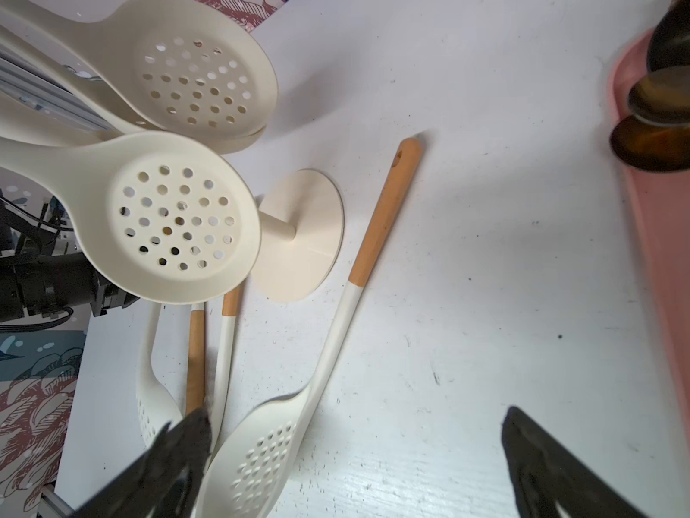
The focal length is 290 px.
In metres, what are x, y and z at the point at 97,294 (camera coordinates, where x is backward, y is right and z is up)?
(-0.341, -0.283, -0.037)

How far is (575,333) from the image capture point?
0.565 feet

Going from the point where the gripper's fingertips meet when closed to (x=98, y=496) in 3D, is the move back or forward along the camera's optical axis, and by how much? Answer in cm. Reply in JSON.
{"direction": "back", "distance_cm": 2.9}

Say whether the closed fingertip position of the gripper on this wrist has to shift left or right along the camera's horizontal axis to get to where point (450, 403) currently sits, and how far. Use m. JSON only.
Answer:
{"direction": "right", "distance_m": 0.072}

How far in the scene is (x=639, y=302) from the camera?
0.520ft

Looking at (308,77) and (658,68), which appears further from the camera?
(308,77)

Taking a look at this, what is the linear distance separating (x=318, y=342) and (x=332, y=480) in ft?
0.345

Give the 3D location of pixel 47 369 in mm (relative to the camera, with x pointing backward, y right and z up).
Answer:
(-605, -599, -207)

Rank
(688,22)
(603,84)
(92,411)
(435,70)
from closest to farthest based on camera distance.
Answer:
(688,22), (603,84), (435,70), (92,411)

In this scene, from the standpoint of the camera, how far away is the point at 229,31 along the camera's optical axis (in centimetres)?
21.2

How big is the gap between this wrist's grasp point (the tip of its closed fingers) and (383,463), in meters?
0.162

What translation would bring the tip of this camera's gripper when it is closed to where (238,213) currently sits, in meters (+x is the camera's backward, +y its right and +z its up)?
(-0.099, -0.074, 0.078)

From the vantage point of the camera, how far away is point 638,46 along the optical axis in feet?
0.552

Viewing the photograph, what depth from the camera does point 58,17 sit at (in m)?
0.155

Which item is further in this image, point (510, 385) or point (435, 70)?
point (435, 70)

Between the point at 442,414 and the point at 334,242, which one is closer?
the point at 442,414

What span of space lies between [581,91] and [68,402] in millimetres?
935

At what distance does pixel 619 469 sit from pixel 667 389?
4.7 cm

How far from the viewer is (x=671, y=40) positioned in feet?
0.496

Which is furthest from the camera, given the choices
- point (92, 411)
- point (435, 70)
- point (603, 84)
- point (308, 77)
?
point (92, 411)

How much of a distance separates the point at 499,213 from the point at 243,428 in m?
0.299

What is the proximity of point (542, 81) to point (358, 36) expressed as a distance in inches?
8.28

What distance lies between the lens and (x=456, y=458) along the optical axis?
196 mm

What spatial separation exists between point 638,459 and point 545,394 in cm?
4.6

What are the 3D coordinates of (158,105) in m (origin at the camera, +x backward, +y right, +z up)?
(-0.190, -0.120, 0.093)

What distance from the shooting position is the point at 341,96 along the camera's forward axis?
32.4 centimetres

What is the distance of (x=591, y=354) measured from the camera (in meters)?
0.166
